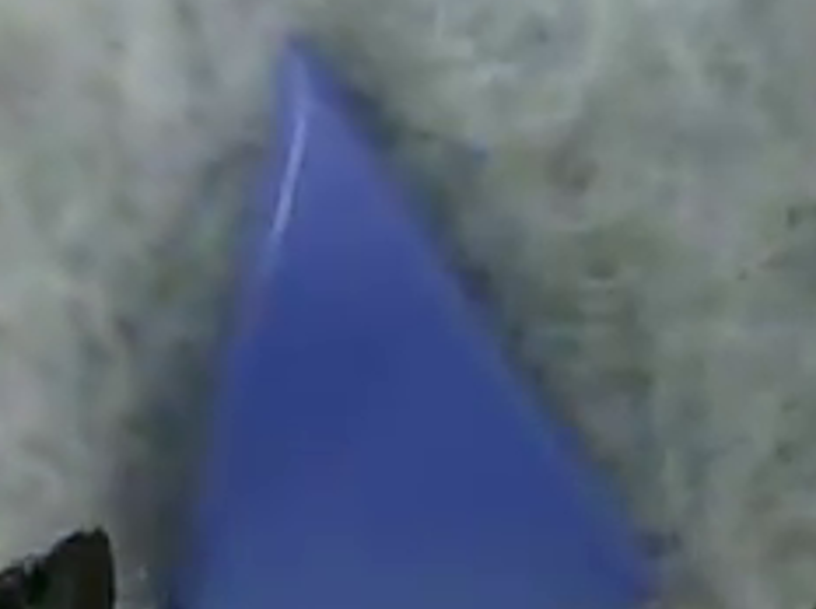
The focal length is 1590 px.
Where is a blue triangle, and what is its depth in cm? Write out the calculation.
Position in the image: (408, 533)
Opposite edges: (209, 457), (644, 550)
Size in the image = √((644 − 209)² + (550 − 457)²) = 445 px
True size ≈ 3.1 cm
Depth = focal length × true size / size in the image = 1590 × 3.1 / 445 = 11.1 cm
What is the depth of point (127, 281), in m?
0.111
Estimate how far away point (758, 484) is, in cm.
11.6
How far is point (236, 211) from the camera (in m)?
0.109
